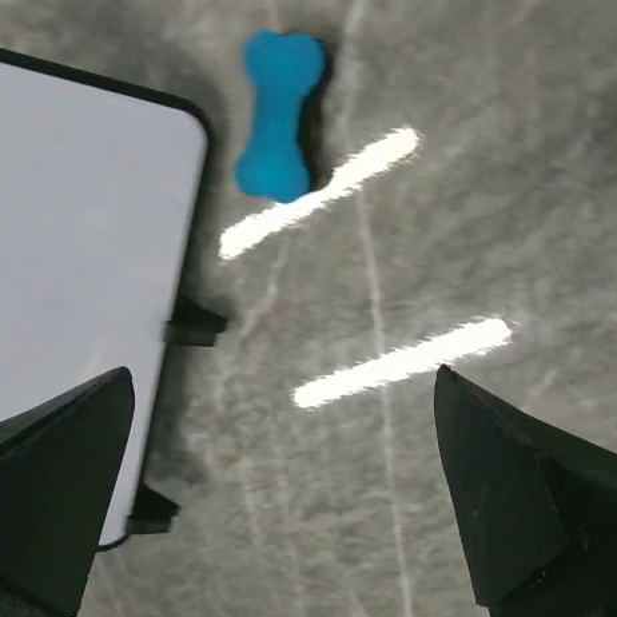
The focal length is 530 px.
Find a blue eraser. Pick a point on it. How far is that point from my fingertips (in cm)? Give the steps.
Where the fingertips would meet: pixel (280, 383), depth ≈ 14.9 cm
Blue eraser: pixel (283, 66), depth ≈ 22.7 cm
Forward = object depth − fingertip depth = 22.7 − 14.9 = 7.8 cm
Right of the fingertips ≈ -0.1 cm
Down from the fingertips ≈ -12.8 cm
Total distance = √(forward² + right² + down²) = √(7.8² + (-0.1)² + (-12.8)²) = 15.0 cm
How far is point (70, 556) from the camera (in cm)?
11.1
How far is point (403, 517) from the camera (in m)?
0.314
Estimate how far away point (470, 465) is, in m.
0.118
